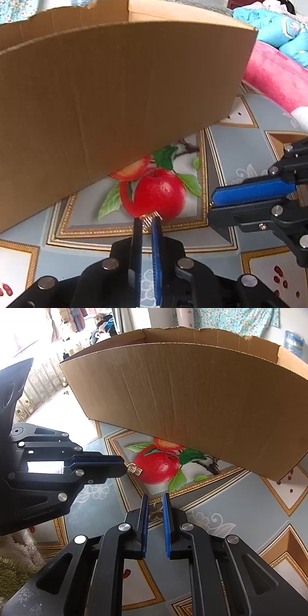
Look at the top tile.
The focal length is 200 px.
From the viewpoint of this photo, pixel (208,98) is 175 mm away.
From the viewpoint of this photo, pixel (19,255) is 108 mm away.
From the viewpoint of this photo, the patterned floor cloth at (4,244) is 111 mm away.
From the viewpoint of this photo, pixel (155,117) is 147 mm away.
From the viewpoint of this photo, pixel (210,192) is 162 mm away.
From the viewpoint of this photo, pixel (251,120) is 235 mm away.
